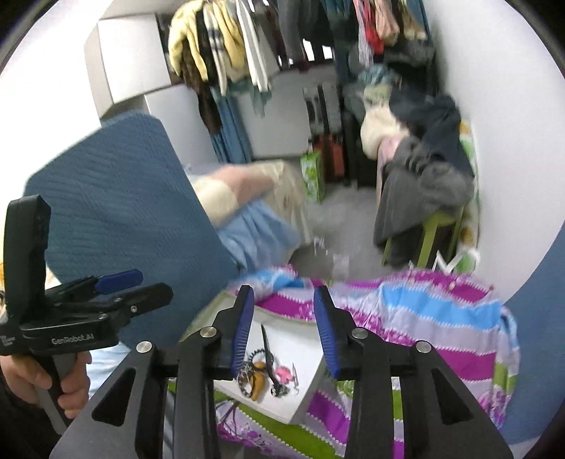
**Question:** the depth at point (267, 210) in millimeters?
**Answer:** The camera is 706 mm from point (267, 210).

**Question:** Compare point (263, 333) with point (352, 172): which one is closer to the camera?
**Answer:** Point (263, 333) sits closer.

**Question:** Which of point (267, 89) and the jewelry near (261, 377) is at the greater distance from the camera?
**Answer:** The more distant is point (267, 89).

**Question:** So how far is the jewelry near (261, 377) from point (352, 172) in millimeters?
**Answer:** roughly 1537 mm

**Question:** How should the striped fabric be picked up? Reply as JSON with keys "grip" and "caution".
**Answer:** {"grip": "pinch a loose fold", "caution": "avoid tipping the tray"}

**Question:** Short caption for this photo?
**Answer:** Gripper above a bed in a cluttered room

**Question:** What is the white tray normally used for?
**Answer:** Holding small items

